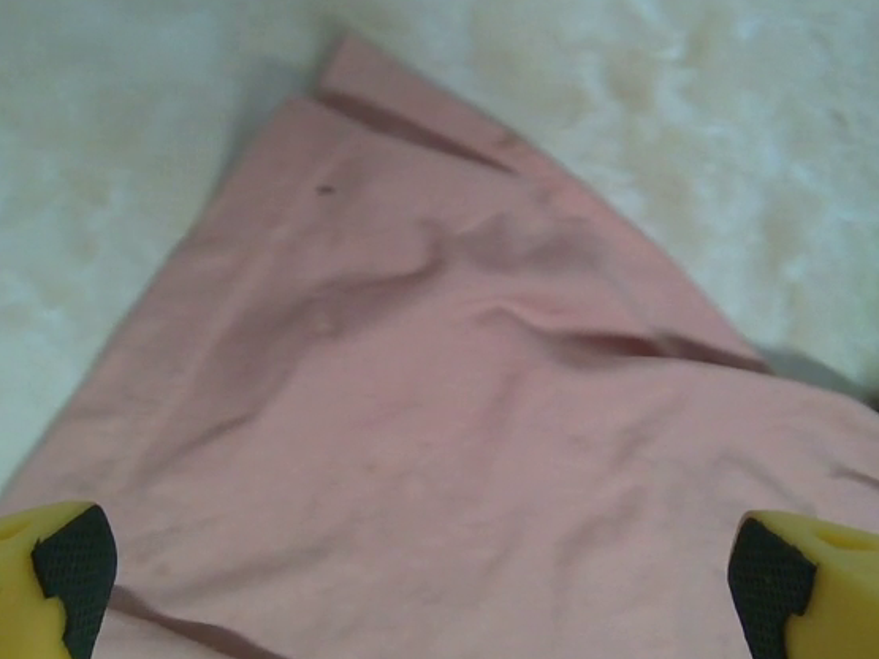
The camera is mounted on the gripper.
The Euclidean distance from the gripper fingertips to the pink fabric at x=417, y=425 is 0.14 m.
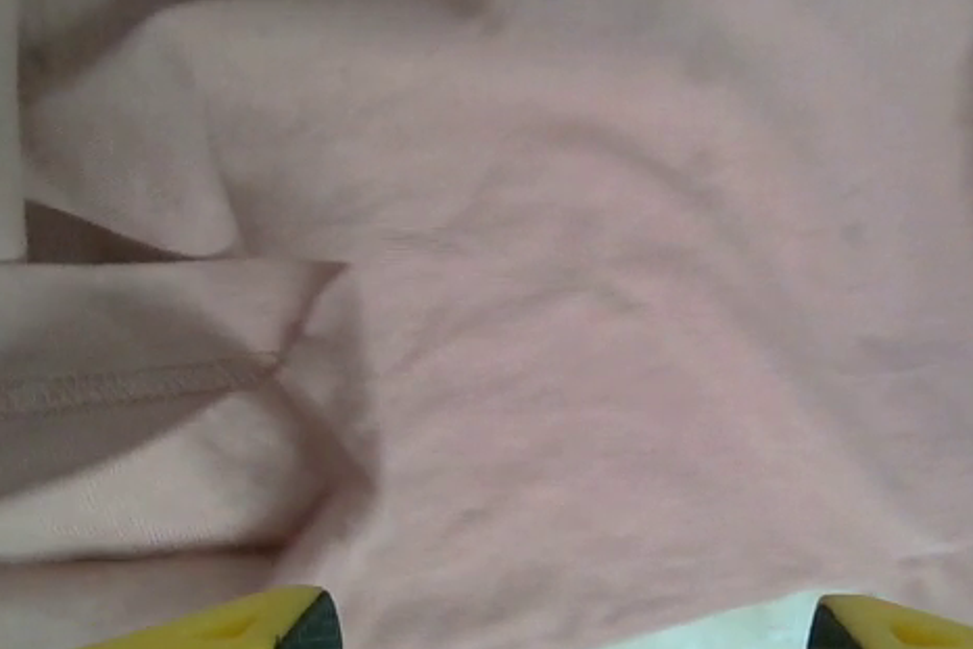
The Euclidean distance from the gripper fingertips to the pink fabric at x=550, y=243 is 0.14 m.
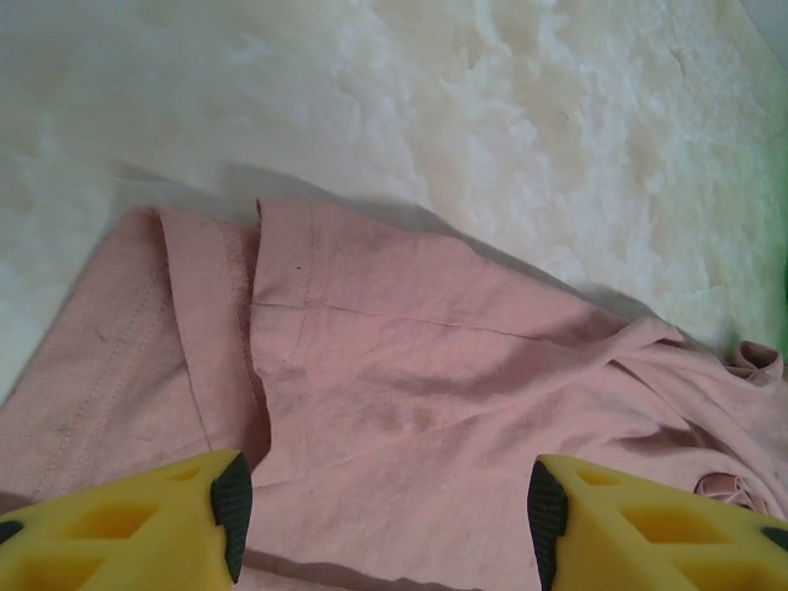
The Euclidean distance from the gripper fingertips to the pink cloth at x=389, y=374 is 0.10 m.
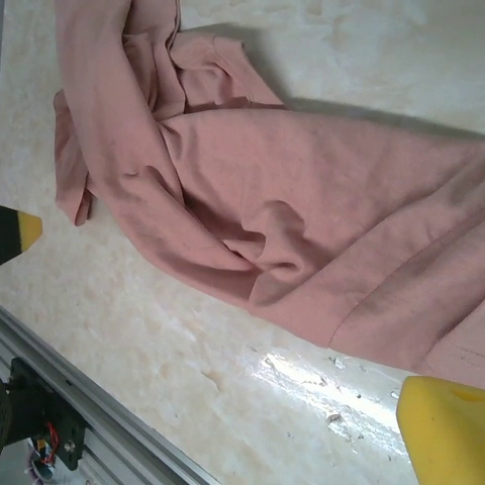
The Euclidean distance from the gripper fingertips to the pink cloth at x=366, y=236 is 0.16 m.
